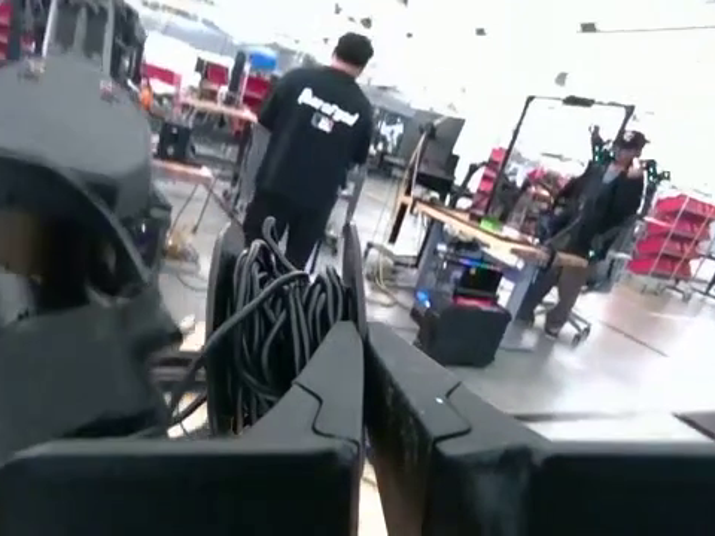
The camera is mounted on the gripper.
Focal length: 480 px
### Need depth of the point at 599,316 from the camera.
Around 16.6 feet.

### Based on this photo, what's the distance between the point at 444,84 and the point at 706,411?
My estimate is 11.2 feet.

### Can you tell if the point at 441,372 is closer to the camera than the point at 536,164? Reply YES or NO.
YES.

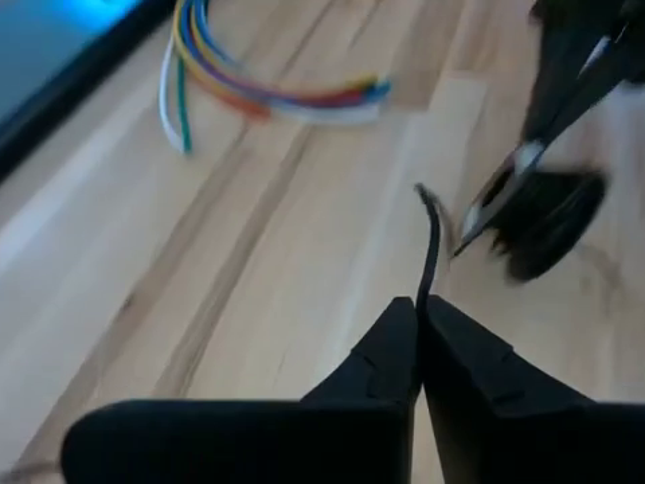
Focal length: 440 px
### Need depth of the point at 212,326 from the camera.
Around 0.8 feet.

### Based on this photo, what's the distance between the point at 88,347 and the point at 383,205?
My estimate is 0.6 feet.

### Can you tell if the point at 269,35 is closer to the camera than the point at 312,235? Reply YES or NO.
NO.

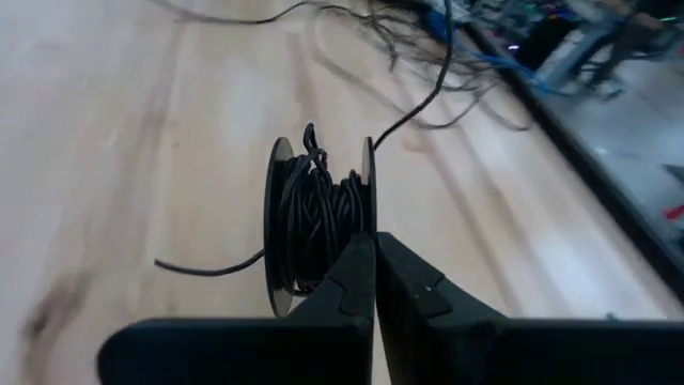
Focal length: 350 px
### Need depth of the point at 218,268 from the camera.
Around 0.6 feet.

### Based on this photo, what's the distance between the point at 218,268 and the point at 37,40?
My estimate is 0.7 feet.

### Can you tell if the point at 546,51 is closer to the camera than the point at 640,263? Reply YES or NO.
NO.

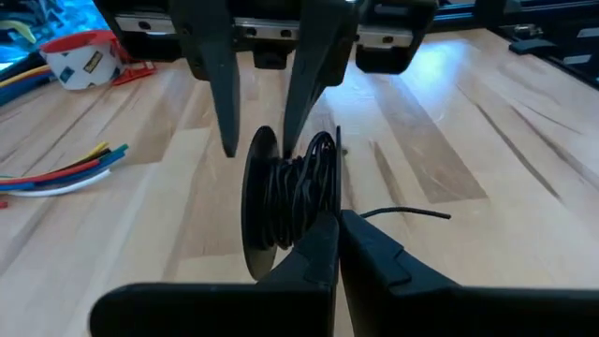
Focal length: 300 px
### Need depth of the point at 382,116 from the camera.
Around 1.0 feet.

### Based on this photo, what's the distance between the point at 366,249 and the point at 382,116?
My estimate is 0.9 feet.

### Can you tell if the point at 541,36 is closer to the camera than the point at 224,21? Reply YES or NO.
NO.

